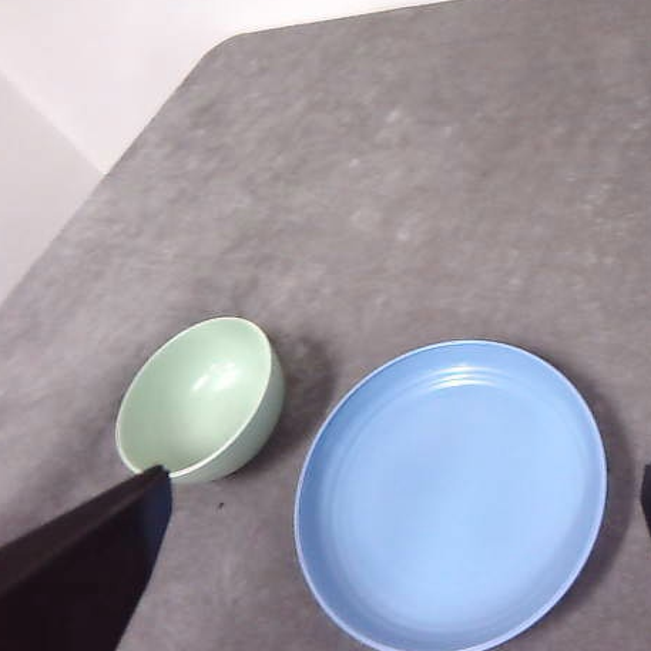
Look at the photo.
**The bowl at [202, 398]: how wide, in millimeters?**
137 mm

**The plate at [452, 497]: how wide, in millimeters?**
198 mm

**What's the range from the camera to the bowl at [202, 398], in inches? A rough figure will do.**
22 in

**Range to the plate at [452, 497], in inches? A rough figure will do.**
16 in

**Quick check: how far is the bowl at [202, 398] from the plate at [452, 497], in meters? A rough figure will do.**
0.26 m

